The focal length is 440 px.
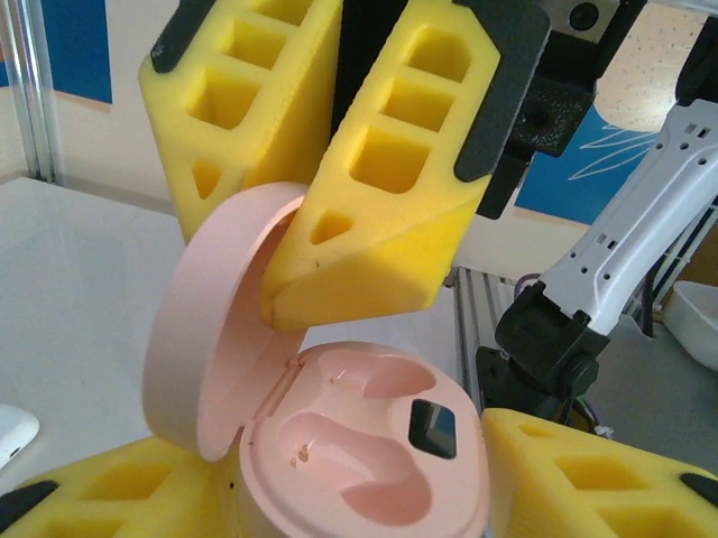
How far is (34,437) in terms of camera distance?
345 millimetres

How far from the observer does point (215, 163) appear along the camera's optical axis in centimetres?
6.8

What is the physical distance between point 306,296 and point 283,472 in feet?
0.081

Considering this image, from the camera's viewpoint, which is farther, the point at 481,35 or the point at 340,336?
the point at 340,336

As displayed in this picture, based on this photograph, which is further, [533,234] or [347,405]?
[533,234]

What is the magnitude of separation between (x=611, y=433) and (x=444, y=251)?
0.516 meters

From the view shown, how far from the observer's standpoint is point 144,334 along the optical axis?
0.463 m

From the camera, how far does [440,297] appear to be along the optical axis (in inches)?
25.53

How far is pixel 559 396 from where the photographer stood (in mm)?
389

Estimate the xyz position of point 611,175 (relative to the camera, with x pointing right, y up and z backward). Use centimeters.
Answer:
(36.7, 13.5, -63.7)

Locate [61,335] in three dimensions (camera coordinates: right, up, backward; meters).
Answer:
(-0.300, -0.068, -0.439)

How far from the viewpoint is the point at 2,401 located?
1.197ft

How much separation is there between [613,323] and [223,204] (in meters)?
0.394

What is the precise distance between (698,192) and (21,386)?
582mm

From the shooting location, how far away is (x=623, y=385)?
56.1 cm

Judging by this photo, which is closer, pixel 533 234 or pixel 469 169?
pixel 469 169

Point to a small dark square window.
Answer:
(432,425)

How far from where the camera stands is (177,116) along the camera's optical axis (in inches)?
2.76
